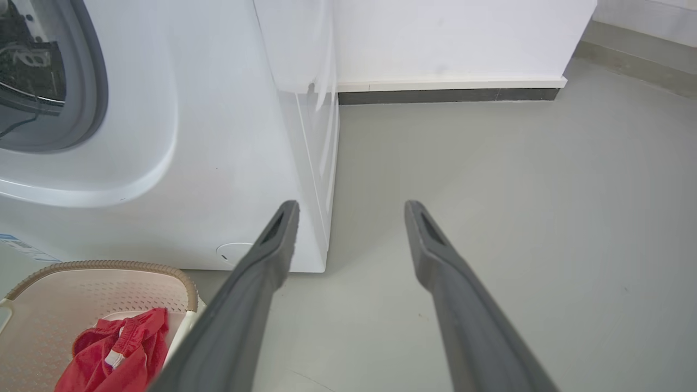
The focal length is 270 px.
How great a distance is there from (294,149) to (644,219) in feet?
2.461

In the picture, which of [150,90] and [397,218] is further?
[397,218]

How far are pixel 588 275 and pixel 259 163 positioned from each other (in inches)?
23.60

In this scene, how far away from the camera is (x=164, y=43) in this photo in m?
0.183

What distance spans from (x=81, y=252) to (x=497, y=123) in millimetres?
1012

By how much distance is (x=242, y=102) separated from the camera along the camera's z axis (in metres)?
0.216

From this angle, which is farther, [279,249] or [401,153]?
[401,153]

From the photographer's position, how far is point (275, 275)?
83 millimetres

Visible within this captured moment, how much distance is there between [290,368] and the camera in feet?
1.350

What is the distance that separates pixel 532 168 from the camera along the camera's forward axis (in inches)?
25.62

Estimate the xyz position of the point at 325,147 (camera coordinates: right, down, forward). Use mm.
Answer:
(-39, -84, 497)

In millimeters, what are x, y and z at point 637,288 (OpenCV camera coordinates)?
(523, 172, 449)

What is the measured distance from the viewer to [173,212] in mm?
342

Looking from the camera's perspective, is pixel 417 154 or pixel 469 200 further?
pixel 417 154

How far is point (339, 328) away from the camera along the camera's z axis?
445mm

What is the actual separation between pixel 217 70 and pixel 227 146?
7.5 cm

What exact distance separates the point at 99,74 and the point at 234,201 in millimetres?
169

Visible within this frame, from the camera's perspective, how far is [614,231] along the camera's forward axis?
1.733 ft

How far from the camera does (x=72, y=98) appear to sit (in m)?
0.236

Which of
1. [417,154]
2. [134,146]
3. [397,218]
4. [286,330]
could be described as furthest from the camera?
[417,154]

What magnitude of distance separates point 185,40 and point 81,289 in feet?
1.526

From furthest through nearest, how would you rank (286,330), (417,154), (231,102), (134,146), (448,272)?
1. (417,154)
2. (286,330)
3. (134,146)
4. (231,102)
5. (448,272)

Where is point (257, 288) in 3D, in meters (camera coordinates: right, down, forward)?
(-0.024, 0.026, 0.072)
